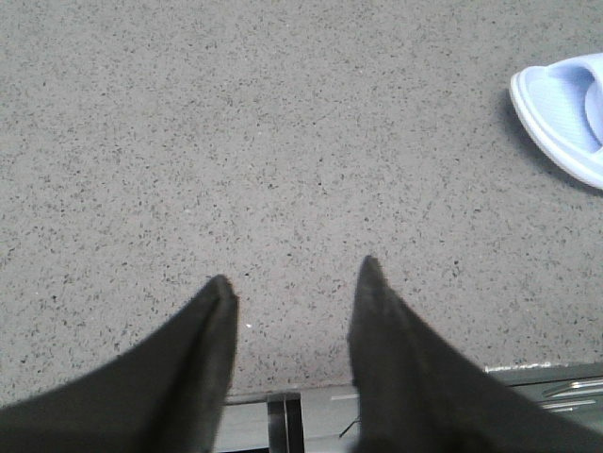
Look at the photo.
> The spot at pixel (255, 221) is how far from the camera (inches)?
11.8 in
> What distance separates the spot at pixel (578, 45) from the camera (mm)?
375 mm
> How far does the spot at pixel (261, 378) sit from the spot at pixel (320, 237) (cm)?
9.1 cm
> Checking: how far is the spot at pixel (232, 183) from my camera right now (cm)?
31.4 cm
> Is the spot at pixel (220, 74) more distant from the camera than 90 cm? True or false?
false
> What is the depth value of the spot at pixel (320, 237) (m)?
0.293 m
